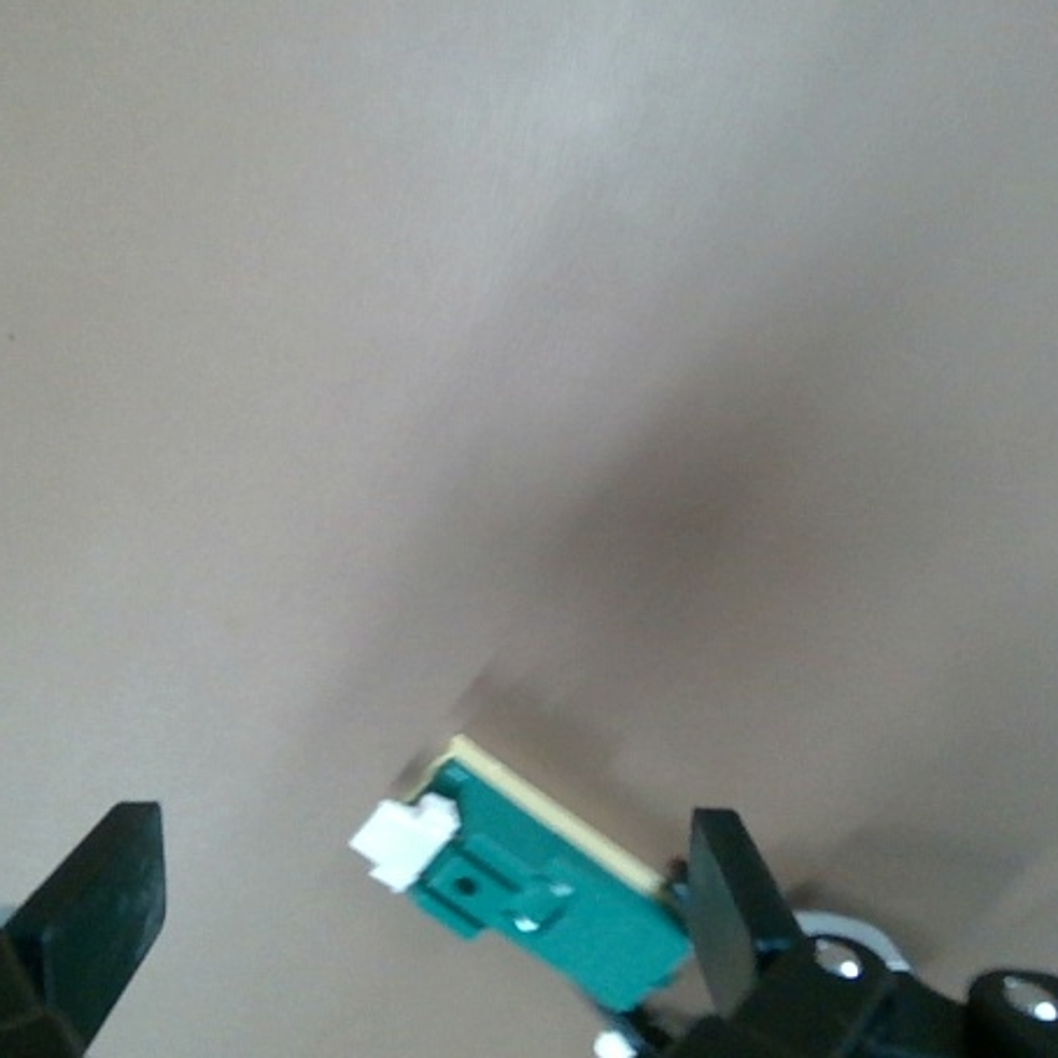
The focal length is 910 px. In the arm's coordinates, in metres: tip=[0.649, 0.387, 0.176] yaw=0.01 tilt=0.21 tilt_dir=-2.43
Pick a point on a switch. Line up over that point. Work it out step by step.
Switch: at (541, 886)
Where the gripper would land: (540, 546)
Error right in the picture ≈ 0.003 m
Error up in the picture ≈ -0.123 m
Picture right, in the arm's axes = (cos(yaw), sin(yaw)) = (cos(0.01), sin(0.01)) = (1.000, 0.010)
Picture up, in the arm's axes = (-sin(yaw), cos(yaw)) = (-0.010, 1.000)
Move = error right × picture right + error up × picture up = 0.003 × (1.000, 0.010) + (-0.123) × (-0.010, 1.000) = (0.004, -0.123) m
New position = tip + move = (0.649, 0.387) + (0.004, -0.123) = (0.653, 0.264) m
Distance to move = √(0.004² + (-0.123)²) = 0.123 m
Lined up before the move (within 0.02 m)? 0.123 ≥ 0.02, so no
